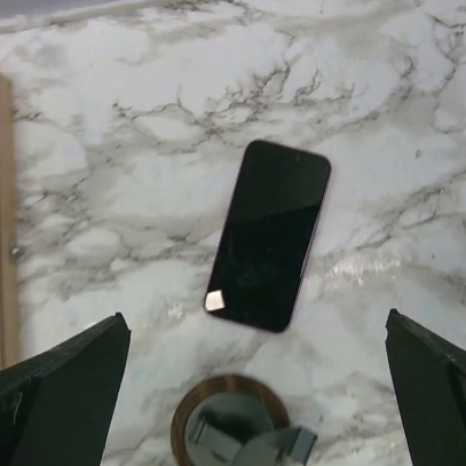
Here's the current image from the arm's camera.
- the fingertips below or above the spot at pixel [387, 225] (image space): below
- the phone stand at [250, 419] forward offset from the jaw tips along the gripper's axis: 5.0 centimeters
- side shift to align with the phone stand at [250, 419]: 1.2 centimeters left
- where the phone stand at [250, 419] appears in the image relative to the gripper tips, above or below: below
